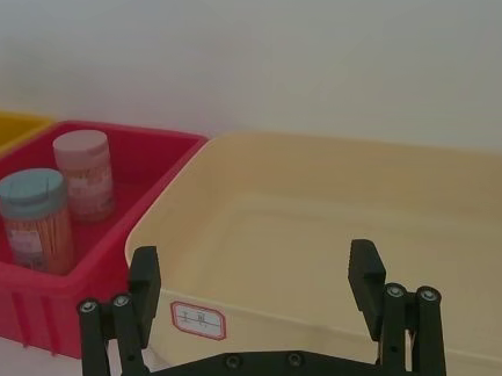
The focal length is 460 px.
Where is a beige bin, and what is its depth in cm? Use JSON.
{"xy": [253, 226], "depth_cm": 44.3}
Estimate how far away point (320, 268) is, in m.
0.391
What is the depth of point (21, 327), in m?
0.298
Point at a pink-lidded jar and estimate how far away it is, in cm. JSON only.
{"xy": [80, 151], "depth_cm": 40.8}
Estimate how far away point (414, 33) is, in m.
0.387
